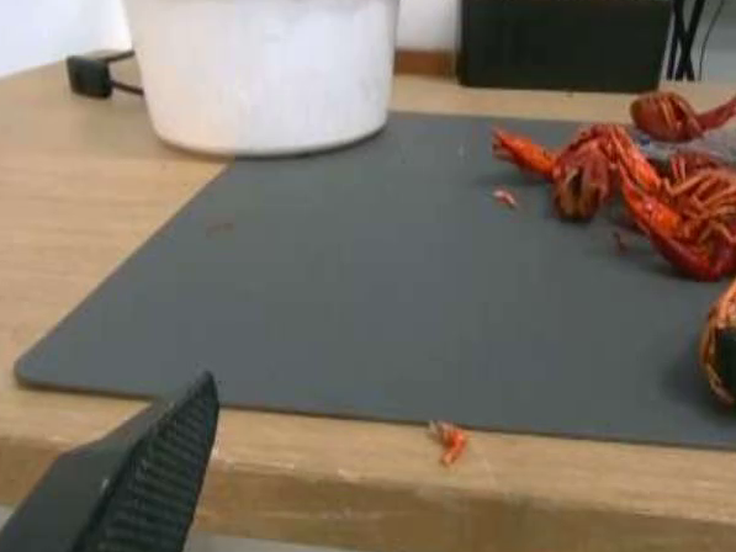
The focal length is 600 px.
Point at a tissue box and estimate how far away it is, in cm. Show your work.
Position in the image: (525, 38)
Endpoints: (462, 35), (665, 46)
Apparent size = sqrt((665 - 462)**2 + (46 - 35)**2) = 203 px
Physical size ~ 22.7 cm
Depth = focal length * physical size / apparent size = 600 * 22.7 / 203 = 67.1 cm
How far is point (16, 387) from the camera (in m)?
0.216
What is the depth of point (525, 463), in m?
0.186
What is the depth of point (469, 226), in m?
0.336
